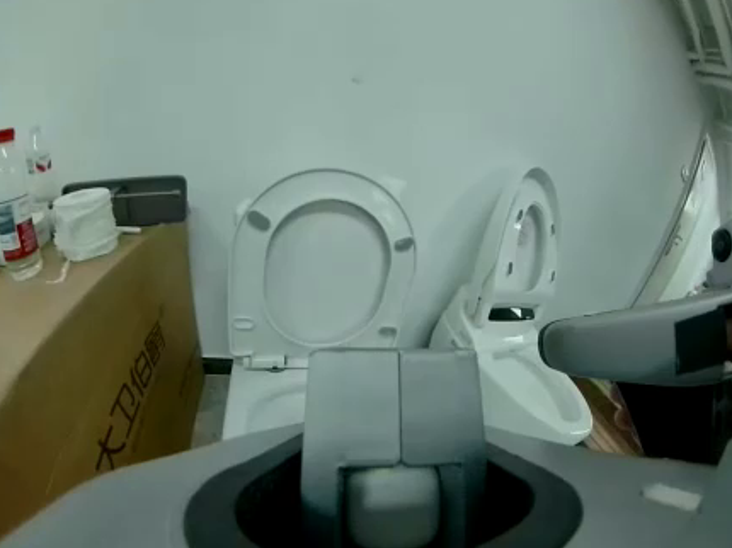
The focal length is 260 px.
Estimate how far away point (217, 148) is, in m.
0.53
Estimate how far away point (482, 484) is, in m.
0.07
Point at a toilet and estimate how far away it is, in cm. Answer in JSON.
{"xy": [322, 256], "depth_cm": 46.1}
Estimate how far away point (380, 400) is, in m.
0.08
